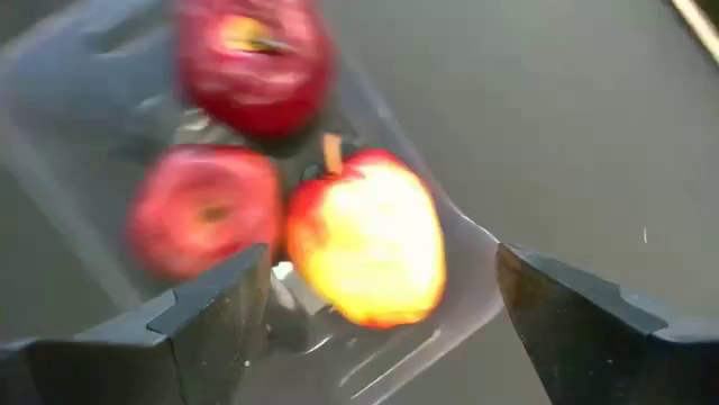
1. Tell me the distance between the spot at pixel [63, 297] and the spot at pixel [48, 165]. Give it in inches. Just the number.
3.1
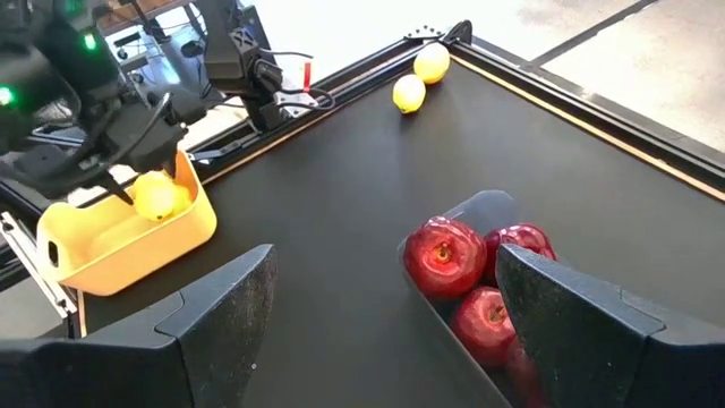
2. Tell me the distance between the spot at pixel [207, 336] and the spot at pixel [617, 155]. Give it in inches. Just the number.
22.4
